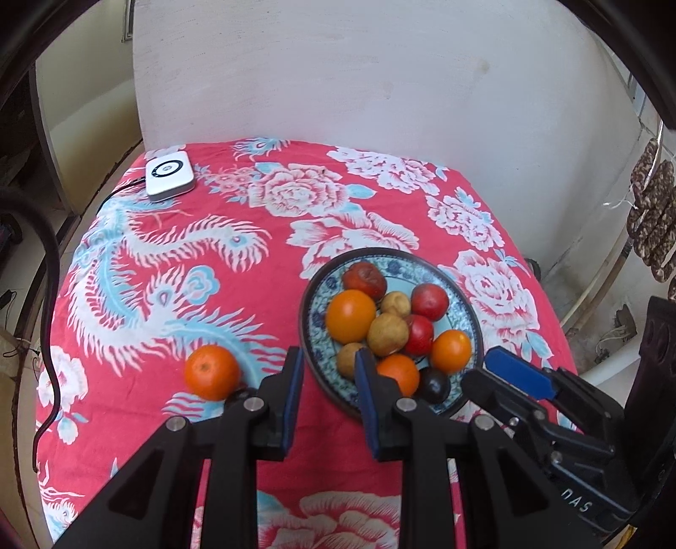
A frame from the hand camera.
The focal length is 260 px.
Query: In this picture, how far from the camera is the cloth at (x=169, y=262) (metres)? Format: JSON
Result: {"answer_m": 0.195}
Query: In this picture, how far from the camera is the point at (x=489, y=199) (metres)? Format: JSON
Result: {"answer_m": 0.480}
Query: In this picture, how far from the camera is the point at (x=325, y=405) (metres)? Format: JSON
Result: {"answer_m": 0.153}
Query: In this picture, how far from the camera is the plate at (x=305, y=321) (metres)? Format: JSON
Result: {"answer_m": 0.171}
Query: In this picture, how far from the camera is the point at (x=263, y=210) (metres)? Format: JSON
Result: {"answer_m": 0.248}
Query: In this picture, how far from the camera is the point at (x=336, y=407) (metres)? Format: JSON
Result: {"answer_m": 0.153}
